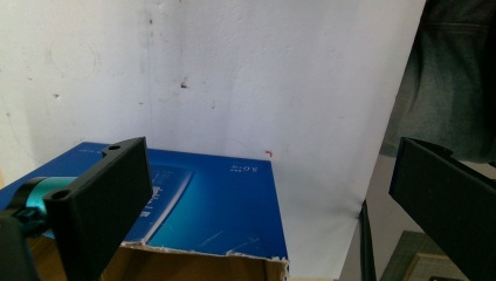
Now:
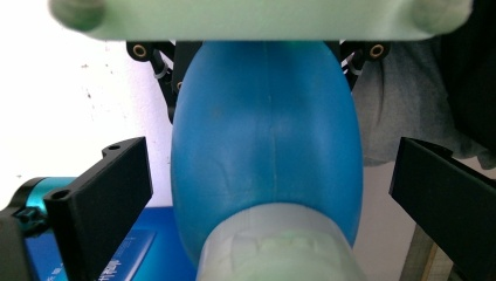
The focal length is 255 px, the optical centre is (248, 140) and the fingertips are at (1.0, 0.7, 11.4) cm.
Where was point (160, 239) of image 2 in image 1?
[199, 178]
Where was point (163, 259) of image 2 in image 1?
[205, 193]
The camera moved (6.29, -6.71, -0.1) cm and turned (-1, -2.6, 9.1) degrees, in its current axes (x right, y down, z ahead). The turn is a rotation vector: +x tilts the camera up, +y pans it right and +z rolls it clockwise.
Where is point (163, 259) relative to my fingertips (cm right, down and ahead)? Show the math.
Match in image 1: (205, 193)
Lens distortion: small
Without the rotation = (205, 193) rotated by (1, 2.6, -9.1) degrees = (225, 193)
Shift in y = 193 - 259 = -66 px
Pixels from centre = 193 - 140 = 53 px
Depth = (focal length × move down - pixels from centre × move ahead) / shift = (255 × (-6.71) - 53 × (-0.1)) / (-66) = (-1711.05 - (-5.3)) / (-66) = -1705.75 / (-66) = 25.8 cm
Right of the camera = (x - centre x) × depth / focal length = (163 - 248) × 25.8 / 255 = -8.6 cm
Down from the camera = (y - centre y) × depth / focal length = (259 - 140) × 25.8 / 255 = 12.0 cm
Offset = (right, down, depth) - fingertips = (-8.6, 12.0, 25.8) - (1.0, 0.7, 11.4) = (-9.6, 11.3, 14.4) cm
Between the fingers? no
